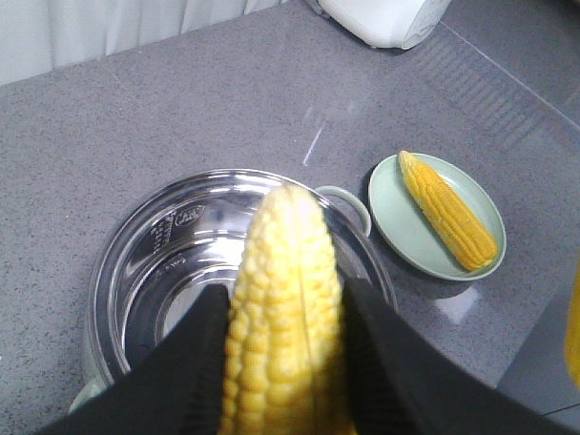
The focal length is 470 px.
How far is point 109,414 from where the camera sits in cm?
6.7

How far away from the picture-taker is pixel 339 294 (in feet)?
0.355

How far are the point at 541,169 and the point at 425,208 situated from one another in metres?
0.298

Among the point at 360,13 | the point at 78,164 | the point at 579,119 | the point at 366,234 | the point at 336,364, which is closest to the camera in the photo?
the point at 336,364

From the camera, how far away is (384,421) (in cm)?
6.4

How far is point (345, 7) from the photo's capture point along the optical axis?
79.3 centimetres

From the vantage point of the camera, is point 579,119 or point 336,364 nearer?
point 336,364

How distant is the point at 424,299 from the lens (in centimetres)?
54.0

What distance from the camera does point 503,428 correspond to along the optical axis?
0.209ft

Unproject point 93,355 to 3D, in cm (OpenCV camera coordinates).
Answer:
(-12.3, 8.6, 30.2)

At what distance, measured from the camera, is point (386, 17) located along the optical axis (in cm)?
76.7

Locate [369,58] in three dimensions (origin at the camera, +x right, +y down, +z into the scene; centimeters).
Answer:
(13.9, -27.6, 81.1)

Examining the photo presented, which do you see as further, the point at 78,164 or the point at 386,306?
the point at 78,164

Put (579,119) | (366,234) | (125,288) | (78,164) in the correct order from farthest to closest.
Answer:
(579,119), (78,164), (366,234), (125,288)

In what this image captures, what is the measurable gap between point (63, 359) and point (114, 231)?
0.153 metres

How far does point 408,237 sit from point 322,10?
46.9cm

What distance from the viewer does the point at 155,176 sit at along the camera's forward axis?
54.9cm

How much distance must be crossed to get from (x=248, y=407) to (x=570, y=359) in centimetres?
21.6

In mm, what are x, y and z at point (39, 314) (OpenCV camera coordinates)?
(-225, 87, 430)

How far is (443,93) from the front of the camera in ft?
2.698

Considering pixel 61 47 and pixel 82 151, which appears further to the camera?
pixel 61 47

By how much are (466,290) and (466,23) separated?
0.668 metres

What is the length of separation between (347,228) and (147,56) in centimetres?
41.7
